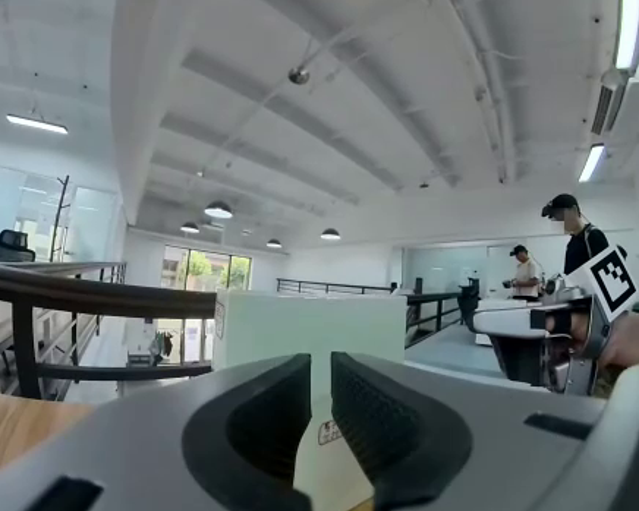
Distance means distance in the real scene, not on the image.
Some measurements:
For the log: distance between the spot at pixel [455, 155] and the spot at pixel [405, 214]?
220 cm.
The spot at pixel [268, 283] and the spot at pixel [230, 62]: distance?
617 cm.
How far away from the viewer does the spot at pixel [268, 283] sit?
730 cm.
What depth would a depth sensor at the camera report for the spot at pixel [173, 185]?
545 cm.
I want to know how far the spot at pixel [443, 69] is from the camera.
204 cm.
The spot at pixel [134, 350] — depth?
589 cm.
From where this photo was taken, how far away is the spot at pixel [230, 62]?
232 cm.
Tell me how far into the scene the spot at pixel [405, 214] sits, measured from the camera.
582 cm.
